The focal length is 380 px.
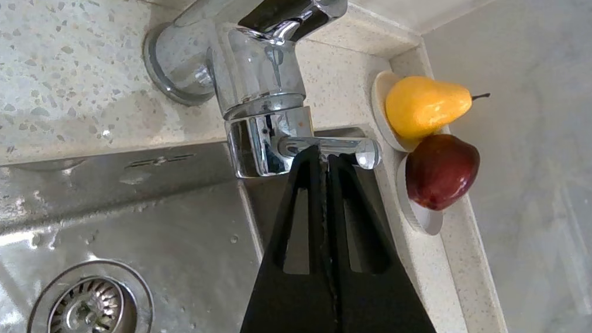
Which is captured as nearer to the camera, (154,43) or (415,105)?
(154,43)

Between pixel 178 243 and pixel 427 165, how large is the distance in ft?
1.048

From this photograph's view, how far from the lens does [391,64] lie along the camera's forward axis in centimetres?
53.5

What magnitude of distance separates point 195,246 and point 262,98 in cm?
34.5

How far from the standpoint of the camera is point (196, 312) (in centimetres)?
46.6

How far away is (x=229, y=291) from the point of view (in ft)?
1.664

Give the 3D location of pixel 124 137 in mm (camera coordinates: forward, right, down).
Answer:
(212, -97, -16)

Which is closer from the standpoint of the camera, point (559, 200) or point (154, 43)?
point (154, 43)

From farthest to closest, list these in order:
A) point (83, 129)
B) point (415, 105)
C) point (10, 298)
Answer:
point (415, 105)
point (10, 298)
point (83, 129)

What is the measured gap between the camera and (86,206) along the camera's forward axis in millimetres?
391

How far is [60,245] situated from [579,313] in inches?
23.32

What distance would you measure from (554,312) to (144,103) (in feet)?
1.708

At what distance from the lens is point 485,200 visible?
0.501m

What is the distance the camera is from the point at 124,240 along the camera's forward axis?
43.3cm

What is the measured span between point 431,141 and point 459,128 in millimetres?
82

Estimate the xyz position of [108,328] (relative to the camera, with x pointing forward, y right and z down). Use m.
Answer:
(0.398, -0.203, 0.175)

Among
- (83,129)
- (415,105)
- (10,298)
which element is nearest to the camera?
(83,129)

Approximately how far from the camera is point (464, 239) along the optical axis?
50.4 centimetres

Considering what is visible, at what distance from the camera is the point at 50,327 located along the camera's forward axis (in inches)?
14.21

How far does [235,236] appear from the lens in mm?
541

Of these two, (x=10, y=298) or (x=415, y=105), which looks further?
(x=415, y=105)

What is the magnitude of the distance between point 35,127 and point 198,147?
11.4 cm

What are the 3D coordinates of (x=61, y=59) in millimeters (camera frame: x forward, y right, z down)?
(190, -120, -54)
